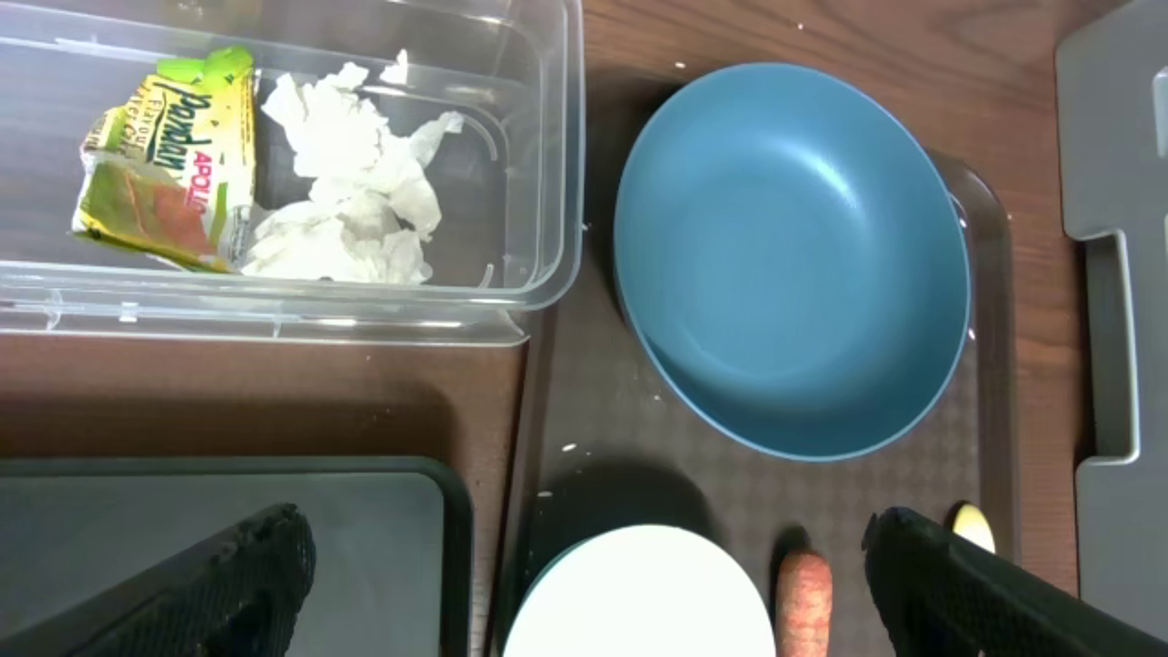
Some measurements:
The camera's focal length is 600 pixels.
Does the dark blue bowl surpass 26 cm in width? No.
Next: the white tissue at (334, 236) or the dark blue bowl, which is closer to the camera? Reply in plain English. Looks like the white tissue.
